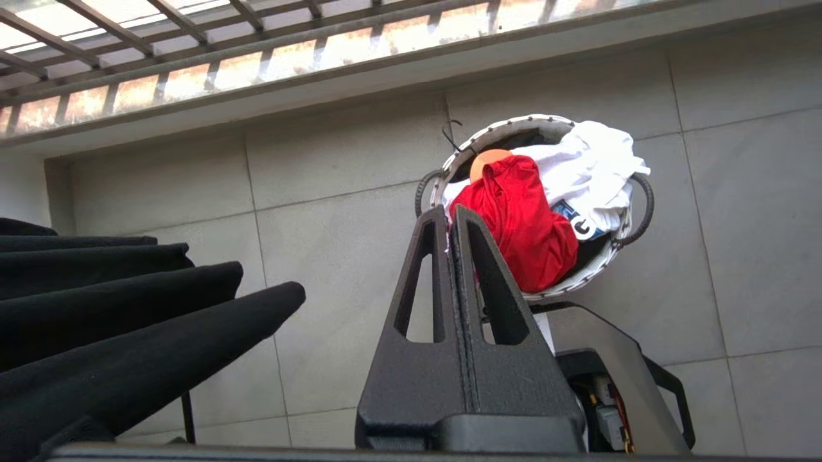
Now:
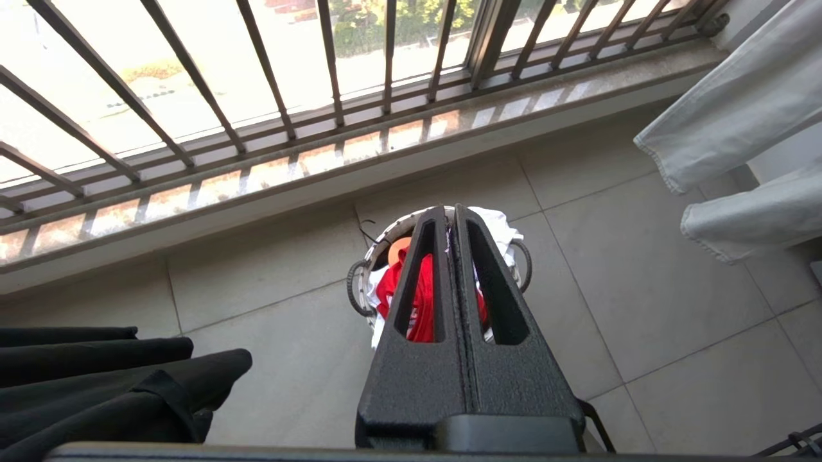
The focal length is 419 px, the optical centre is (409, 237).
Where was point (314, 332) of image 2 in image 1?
[382, 231]
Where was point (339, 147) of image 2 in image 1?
[434, 21]
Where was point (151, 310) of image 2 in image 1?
[228, 182]
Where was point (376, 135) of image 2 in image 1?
[483, 7]
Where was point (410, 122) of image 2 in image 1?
out of view
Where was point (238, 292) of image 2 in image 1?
[311, 177]
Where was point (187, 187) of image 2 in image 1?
[258, 55]
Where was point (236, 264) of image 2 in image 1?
[311, 146]
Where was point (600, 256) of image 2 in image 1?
[745, 202]
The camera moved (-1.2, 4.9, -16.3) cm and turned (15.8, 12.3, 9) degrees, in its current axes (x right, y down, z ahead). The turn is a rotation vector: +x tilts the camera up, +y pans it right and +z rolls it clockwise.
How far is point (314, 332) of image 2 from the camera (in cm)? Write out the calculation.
In image 1: (382, 231)
Lens distortion: small
With the camera's turn undone = (382, 231) rotated by (-15.8, -12.3, -9) degrees = (295, 363)
Shift in y = 363 - 332 = 31 px
Pixels from centre = 363 - 237 = 126 px
Depth = (focal length * move down - pixels from centre * move ahead) / shift = (419 * 4.9 - 126 * (-16.3)) / 31 = (2053.1 - (-2053.8)) / 31 = 4106.9 / 31 = 132.5 cm
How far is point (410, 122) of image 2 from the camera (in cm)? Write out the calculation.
In image 1: out of view, so can't triangulate
Depth ~ 122.0 cm
